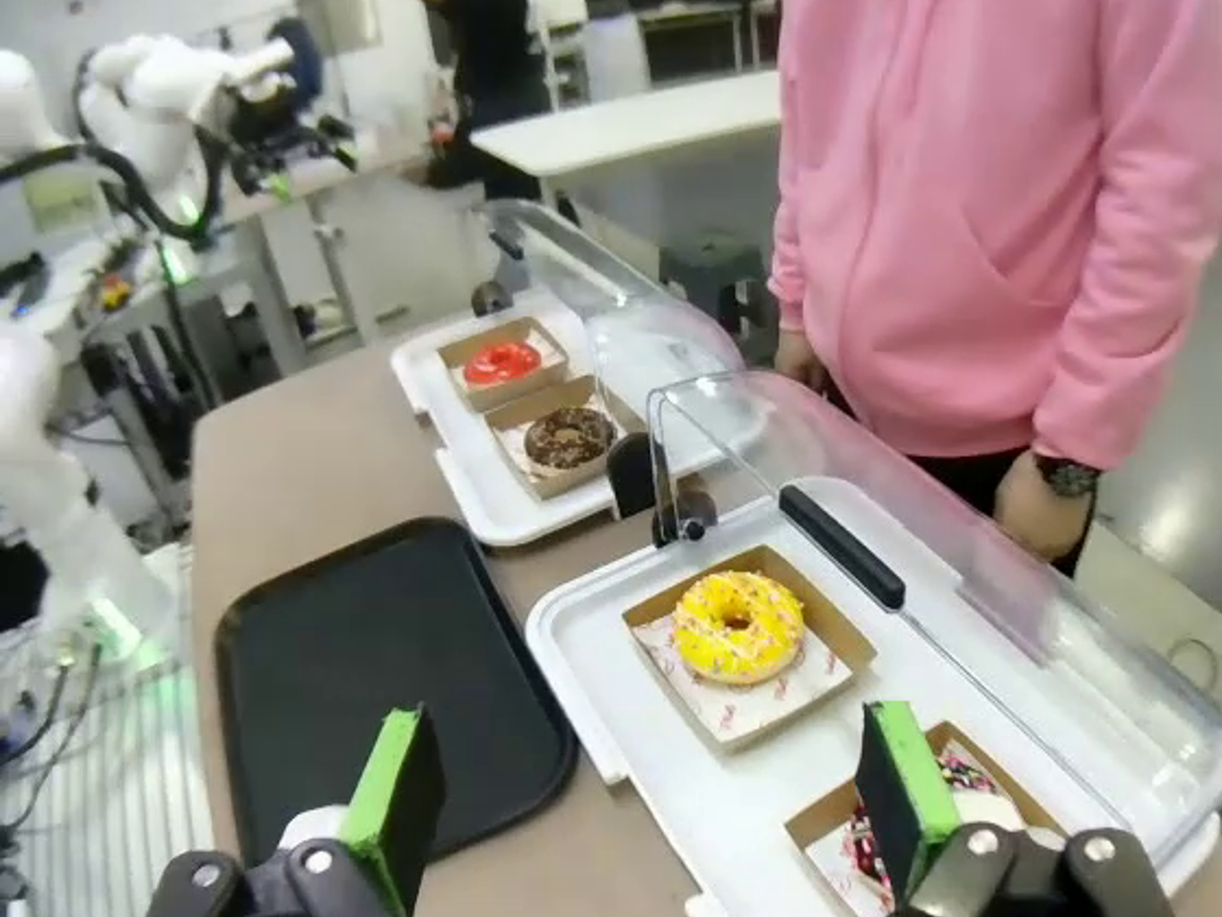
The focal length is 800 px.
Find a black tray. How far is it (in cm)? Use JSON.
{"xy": [396, 621], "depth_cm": 63.8}
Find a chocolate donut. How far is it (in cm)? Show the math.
Pixel: (574, 435)
Endpoints: (529, 458), (607, 419)
Span in pixels = √((607 − 529)² + (458 − 419)²) = 87 px
Real span ≈ 8.7 cm
Depth = focal length × real span / span in pixels = 800 × 8.7 / 87 = 80.0 cm
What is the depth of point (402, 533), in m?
0.719
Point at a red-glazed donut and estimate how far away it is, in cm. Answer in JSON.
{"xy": [502, 363], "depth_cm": 87.4}
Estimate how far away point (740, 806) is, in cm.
46.9
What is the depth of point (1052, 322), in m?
0.522
